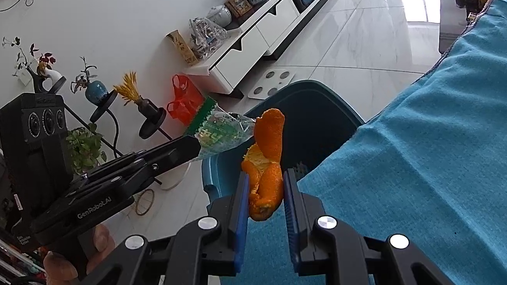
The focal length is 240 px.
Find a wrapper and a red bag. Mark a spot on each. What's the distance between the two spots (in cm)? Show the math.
Wrapper: at (220, 133), depth ≈ 17.5 cm
Red bag: at (183, 104), depth ≈ 144.6 cm
Difference in the image plane ≈ 49.4 cm
Depth difference = 144.6 - 17.5 = 127.1 cm
Total distance = √(difference in the image plane² + depth difference²) = √(49.4² + 127.1²) = 136.4 cm
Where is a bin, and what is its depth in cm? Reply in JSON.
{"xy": [317, 108], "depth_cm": 29.3}
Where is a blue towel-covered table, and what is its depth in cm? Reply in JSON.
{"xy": [457, 162], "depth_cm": 10.3}
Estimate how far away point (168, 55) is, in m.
1.568
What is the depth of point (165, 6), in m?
1.476
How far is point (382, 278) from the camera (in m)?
0.057
